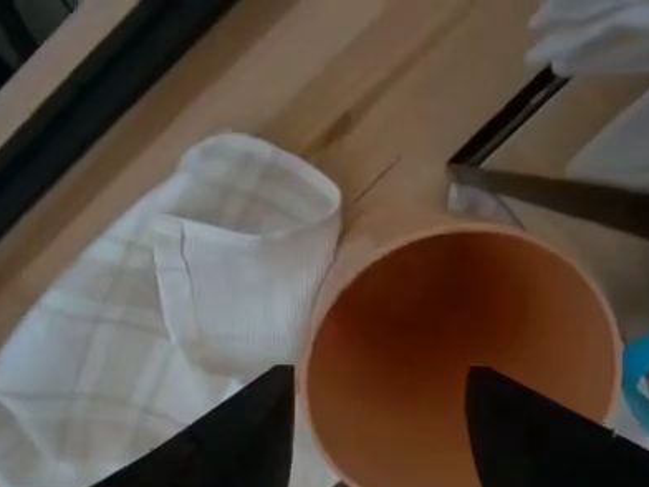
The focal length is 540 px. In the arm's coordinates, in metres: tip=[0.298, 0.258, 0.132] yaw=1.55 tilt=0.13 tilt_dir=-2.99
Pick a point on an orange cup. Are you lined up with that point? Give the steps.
Orange cup: pixel (401, 315)
Spot straight below the gripper: (372, 286)
Offset right in the image: about 0.012 m
Offset up in the image: about -0.012 m
Image right, in the arm's axes = (cos(yaw), sin(yaw)) = (cos(1.55), sin(1.55)) = (0.021, 1.000)
Image up, in the arm's axes = (-sin(yaw), cos(yaw)) = (-1.000, 0.021)
Move = offset right * image right + offset up * image up = 0.012 * (0.021, 1.000) + (-0.012) * (-1.000, 0.021) = (0.012, 0.012) m
New position = tip + move = (0.298, 0.258) + (0.012, 0.012) = (0.310, 0.270) m
Distance to move = sqrt(0.012^2 + 0.012^2) = 0.017 m
Lined up (within 0.02 m)? 0.017 < 0.02, so yes
